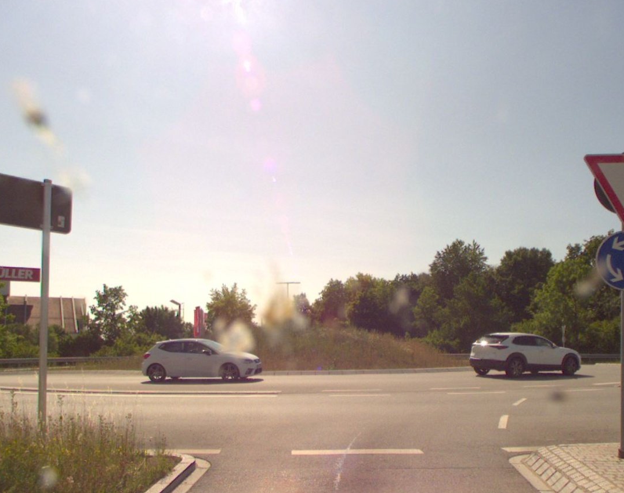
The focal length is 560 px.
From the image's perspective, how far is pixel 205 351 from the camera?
1818 centimetres

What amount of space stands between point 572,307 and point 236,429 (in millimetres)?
44691

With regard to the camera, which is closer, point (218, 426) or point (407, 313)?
point (218, 426)

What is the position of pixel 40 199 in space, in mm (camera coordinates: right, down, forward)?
(-2857, -464, 5968)

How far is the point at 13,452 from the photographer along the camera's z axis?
469 centimetres

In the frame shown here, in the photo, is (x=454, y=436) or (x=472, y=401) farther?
(x=472, y=401)

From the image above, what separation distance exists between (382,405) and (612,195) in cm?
664

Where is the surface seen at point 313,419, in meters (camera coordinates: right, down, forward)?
(0.00, 2.93, 9.35)

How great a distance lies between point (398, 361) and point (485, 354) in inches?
325

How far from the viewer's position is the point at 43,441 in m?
5.40

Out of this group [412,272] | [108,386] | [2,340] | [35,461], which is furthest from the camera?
[412,272]

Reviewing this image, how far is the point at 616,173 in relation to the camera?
5875 mm

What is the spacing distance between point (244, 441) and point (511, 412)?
5.35m

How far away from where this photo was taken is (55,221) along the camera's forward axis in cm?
605

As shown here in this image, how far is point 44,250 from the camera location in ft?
19.2

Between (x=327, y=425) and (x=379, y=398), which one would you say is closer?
(x=327, y=425)

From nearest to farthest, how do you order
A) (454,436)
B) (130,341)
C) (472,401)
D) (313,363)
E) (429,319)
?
1. (454,436)
2. (472,401)
3. (313,363)
4. (130,341)
5. (429,319)

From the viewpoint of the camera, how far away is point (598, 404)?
11155 millimetres

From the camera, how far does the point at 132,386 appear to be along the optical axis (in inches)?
645

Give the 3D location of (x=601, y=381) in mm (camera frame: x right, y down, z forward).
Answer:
(8785, 4118, 16871)

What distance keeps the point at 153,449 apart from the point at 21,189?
3.32 meters

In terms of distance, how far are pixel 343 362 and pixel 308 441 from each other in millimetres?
19593

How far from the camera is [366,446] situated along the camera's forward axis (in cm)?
687
